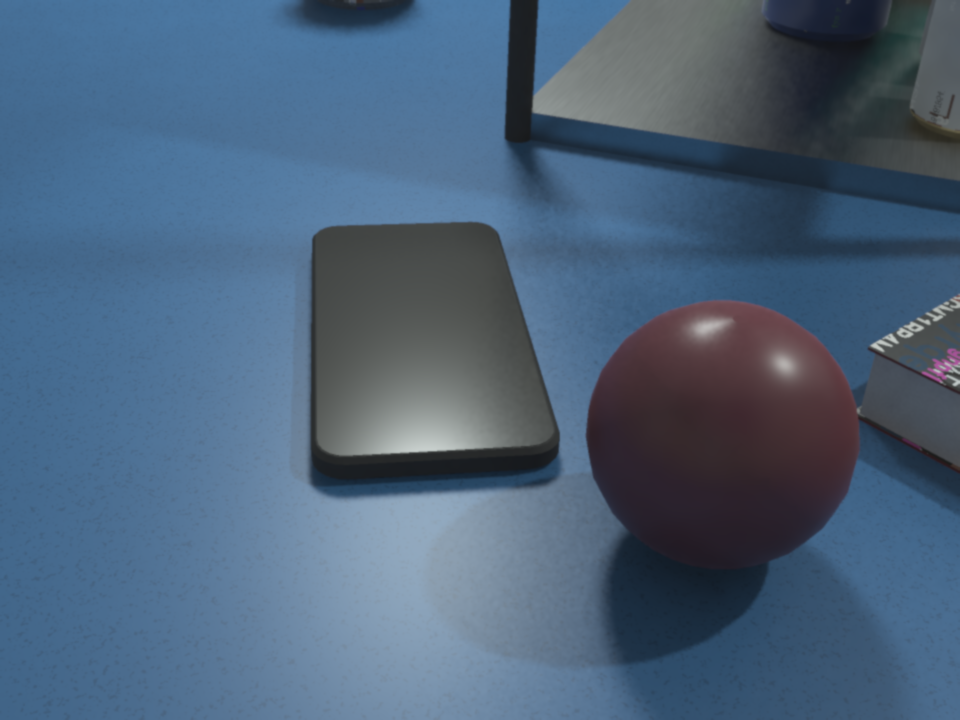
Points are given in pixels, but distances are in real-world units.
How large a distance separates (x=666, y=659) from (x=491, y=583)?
47mm

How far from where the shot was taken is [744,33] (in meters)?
0.639

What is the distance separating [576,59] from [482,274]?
23.8cm

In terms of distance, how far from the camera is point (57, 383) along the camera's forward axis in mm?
346

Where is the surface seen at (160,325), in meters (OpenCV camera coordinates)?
(-0.109, -0.012, 0.377)

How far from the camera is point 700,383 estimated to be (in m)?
0.249

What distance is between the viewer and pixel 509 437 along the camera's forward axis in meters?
0.316

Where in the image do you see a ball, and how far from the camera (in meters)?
(722, 434), 0.245 meters

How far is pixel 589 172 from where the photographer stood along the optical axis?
19.59 inches

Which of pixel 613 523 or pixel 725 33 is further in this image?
pixel 725 33

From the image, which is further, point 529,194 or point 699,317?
point 529,194

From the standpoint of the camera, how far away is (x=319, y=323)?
36.5 centimetres

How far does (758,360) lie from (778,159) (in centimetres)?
26.5

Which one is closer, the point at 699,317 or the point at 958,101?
the point at 699,317

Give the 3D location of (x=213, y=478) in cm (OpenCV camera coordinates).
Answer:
(-7.5, 3.3, 30.9)

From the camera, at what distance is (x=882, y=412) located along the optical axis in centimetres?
33.6

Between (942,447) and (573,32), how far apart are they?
0.428m

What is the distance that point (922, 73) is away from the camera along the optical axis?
0.511 m
